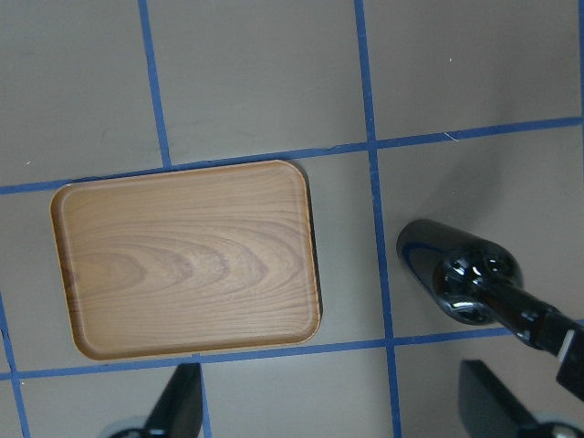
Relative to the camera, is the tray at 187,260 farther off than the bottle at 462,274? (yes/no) yes
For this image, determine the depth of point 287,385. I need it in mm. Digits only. 535
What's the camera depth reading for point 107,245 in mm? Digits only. 521
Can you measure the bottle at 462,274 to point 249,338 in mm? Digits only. 290
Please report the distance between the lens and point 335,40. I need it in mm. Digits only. 481
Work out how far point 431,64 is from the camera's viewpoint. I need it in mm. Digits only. 479
